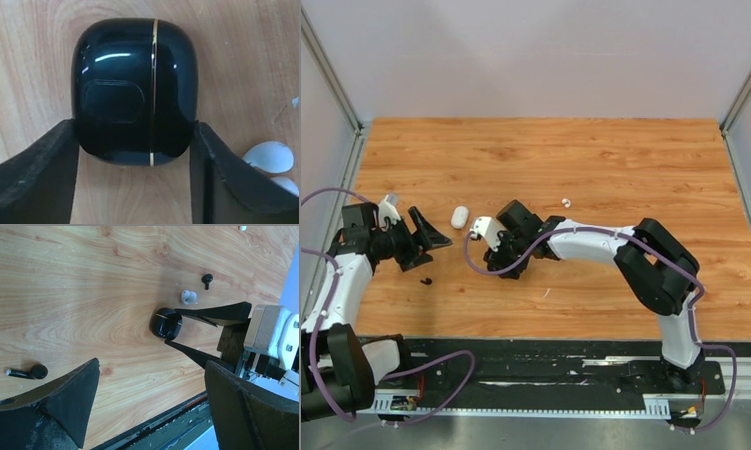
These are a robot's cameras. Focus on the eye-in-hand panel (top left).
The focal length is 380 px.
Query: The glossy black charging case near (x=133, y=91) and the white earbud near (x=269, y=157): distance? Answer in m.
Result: 0.060
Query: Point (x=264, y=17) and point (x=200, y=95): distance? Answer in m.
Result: 0.038
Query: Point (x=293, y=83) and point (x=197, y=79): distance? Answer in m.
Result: 0.041
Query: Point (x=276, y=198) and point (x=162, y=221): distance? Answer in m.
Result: 0.099
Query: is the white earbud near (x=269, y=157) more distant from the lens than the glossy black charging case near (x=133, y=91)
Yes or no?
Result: Yes.
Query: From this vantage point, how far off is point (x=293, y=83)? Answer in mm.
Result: 146
